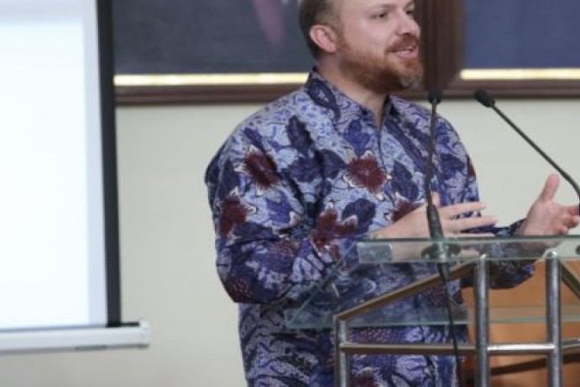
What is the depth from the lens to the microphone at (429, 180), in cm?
559.0
